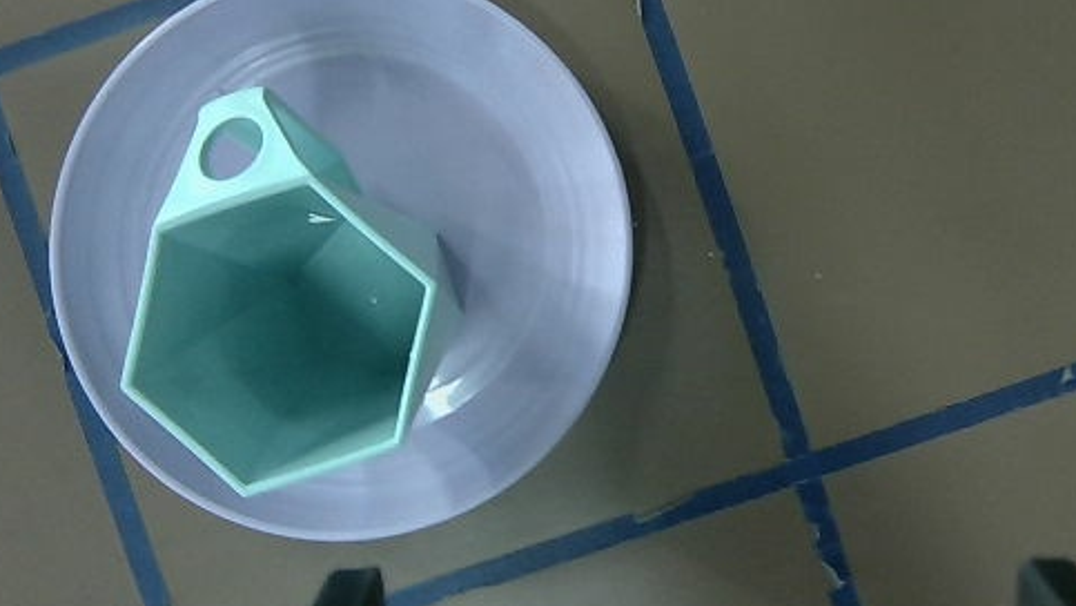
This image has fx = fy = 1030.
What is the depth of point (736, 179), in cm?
37.7
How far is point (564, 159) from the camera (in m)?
0.365
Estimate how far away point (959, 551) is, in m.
0.379
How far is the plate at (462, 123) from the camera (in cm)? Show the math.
Real size ≈ 19.9 cm
Opposite edges: (52, 251), (631, 251)
Size in pixels = 631 - 52 = 579 px
Distance = focal length × real size / size in pixels = 1030 × 19.9 / 579 = 35.4 cm
